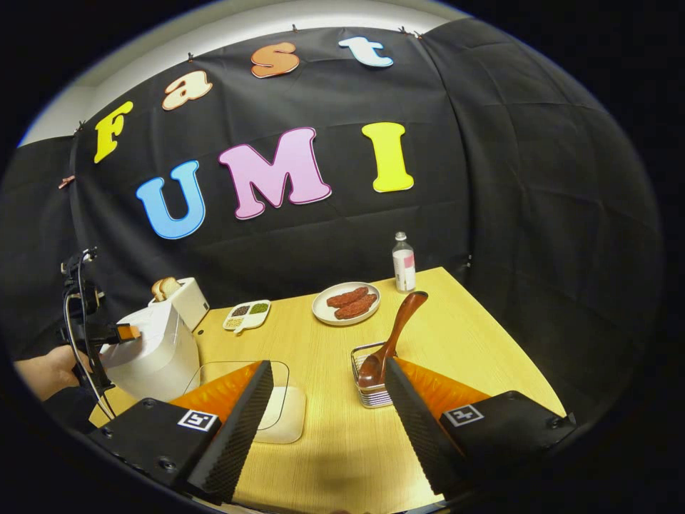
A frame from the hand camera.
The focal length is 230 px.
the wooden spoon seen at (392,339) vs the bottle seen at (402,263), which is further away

The bottle is deeper.

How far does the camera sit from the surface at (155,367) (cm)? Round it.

Depth: 28 centimetres.

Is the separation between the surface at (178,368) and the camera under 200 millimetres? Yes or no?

no

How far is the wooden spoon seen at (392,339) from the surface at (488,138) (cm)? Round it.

89 centimetres

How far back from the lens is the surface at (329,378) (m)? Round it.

Approximately 0.40 metres.

